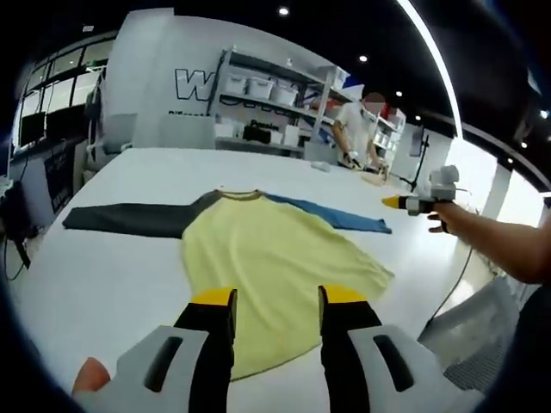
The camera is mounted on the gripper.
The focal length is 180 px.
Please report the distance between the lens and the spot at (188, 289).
about 20.3 cm
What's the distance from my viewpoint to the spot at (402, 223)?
about 63.0 cm
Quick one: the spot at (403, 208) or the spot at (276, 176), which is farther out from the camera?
the spot at (276, 176)
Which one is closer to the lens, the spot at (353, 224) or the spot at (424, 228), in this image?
the spot at (353, 224)
